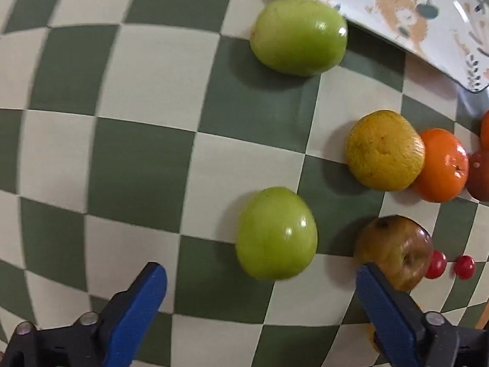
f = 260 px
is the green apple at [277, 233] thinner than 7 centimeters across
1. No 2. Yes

2

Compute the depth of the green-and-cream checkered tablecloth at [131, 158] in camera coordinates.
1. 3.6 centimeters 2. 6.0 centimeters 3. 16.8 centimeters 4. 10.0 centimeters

3

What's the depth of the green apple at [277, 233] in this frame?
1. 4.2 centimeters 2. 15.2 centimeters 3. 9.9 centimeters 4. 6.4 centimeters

2

